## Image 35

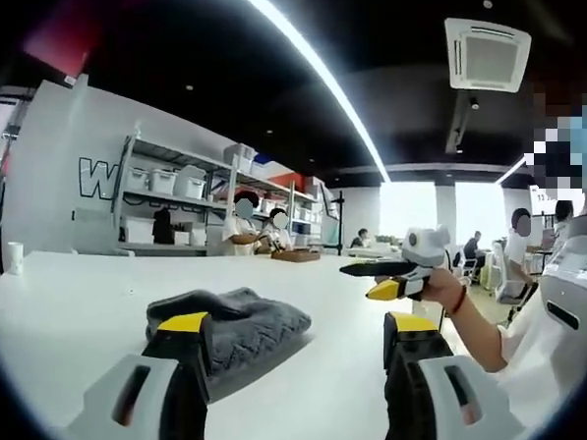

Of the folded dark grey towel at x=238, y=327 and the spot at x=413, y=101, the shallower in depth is the folded dark grey towel at x=238, y=327.
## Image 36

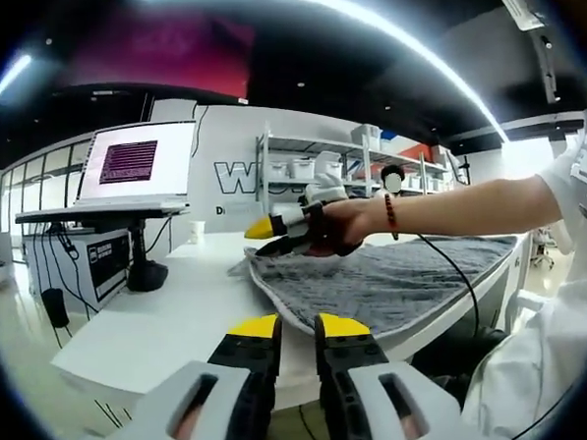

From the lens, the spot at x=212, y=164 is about 8.9 ft away.
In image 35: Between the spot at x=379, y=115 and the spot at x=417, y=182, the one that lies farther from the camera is the spot at x=417, y=182.
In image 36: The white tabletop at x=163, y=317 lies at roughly 0.5 ft from the camera.
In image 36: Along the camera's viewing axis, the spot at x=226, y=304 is 0.7 ft out.
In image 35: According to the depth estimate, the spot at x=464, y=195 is 13.8 ft from the camera.
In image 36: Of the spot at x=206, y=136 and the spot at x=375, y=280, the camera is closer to the spot at x=375, y=280.
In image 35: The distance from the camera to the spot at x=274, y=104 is 8.9 ft.
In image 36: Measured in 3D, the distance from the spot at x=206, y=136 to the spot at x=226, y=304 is 9.8 ft.
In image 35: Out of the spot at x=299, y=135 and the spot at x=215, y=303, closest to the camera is the spot at x=215, y=303.
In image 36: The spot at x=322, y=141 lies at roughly 8.9 ft from the camera.
